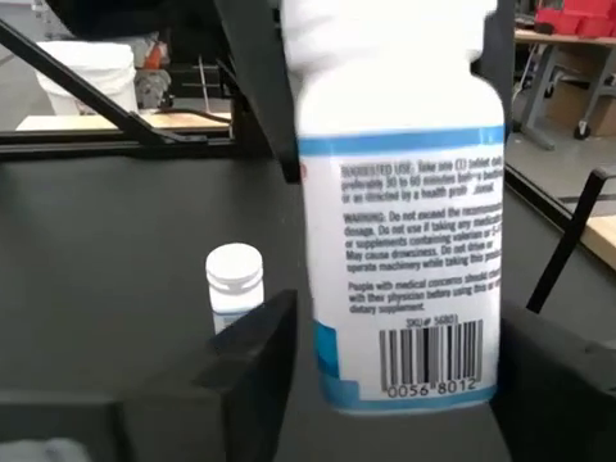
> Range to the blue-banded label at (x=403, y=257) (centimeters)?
around 7.6 centimeters
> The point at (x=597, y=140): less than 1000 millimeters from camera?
no
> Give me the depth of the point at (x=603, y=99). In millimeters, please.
around 3030 millimeters
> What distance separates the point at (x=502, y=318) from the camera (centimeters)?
around 8.1 centimeters
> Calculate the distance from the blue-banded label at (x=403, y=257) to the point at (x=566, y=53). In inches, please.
around 152.2 inches
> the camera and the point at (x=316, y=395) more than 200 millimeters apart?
yes
